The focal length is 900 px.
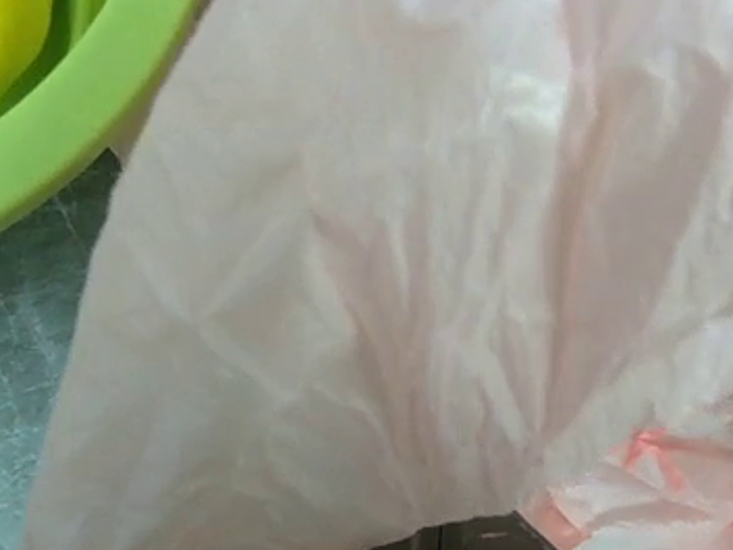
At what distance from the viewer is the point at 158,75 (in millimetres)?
112

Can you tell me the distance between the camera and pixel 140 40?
11.0 centimetres

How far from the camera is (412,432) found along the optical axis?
121 millimetres

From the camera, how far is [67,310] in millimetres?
178

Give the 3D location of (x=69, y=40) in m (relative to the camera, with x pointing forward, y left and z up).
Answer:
(0.172, 0.053, 0.042)

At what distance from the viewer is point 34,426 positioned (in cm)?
17.2

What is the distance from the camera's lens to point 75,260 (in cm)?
18.0

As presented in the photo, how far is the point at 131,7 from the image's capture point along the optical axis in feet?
0.362

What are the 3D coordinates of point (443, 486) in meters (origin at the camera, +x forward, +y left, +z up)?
(0.115, -0.010, -0.028)

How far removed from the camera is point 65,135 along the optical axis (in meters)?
0.105

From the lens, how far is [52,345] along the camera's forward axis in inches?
6.93
